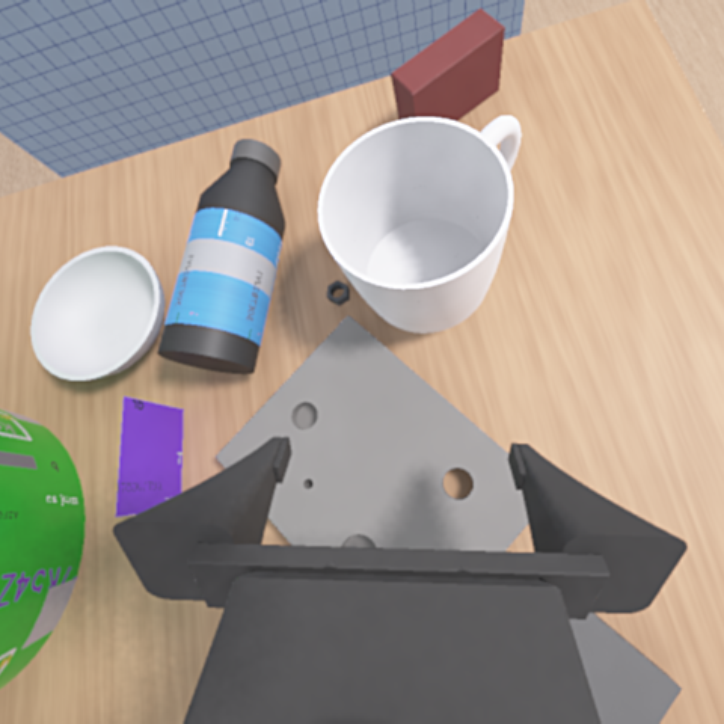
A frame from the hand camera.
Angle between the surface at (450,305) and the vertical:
3 deg
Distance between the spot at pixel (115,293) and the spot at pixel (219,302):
12.0 cm
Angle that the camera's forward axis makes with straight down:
20 deg
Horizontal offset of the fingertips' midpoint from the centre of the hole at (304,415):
6.7 cm
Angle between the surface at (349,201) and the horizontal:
88 deg
